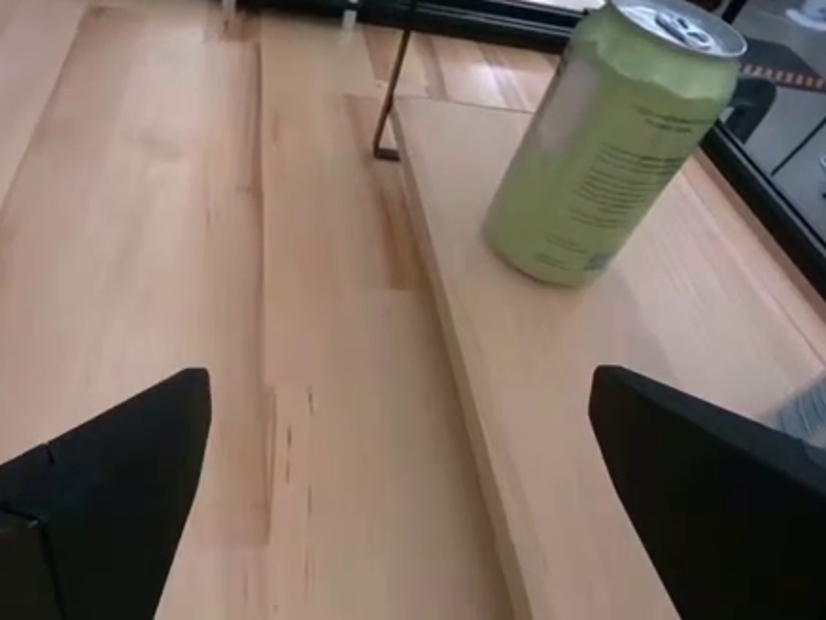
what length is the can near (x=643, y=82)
About 5.0 in

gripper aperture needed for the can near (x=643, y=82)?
About 2.3 in

